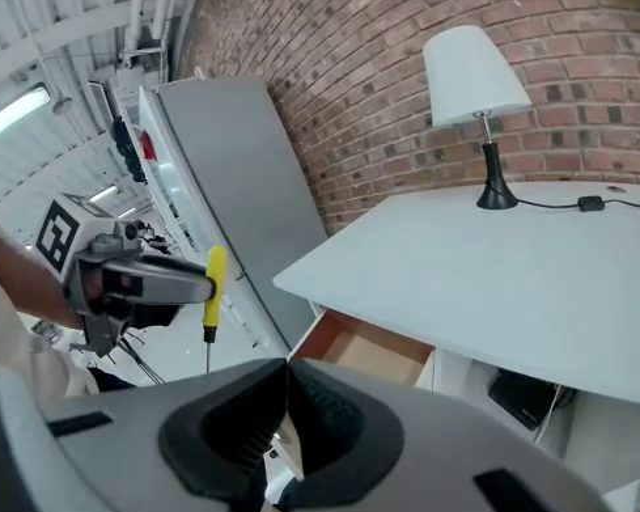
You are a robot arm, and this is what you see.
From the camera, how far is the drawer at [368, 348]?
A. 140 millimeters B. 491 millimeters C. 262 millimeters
B. 491 millimeters
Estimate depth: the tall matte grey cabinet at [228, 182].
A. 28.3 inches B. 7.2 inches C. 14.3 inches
A. 28.3 inches
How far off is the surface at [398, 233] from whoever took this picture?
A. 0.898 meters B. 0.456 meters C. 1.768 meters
B. 0.456 meters
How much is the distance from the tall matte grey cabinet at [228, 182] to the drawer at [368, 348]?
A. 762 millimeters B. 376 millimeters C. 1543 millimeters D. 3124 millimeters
A. 762 millimeters
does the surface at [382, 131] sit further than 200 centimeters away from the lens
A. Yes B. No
B. No
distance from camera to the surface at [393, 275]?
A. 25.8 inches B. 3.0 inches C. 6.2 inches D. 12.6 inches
D. 12.6 inches
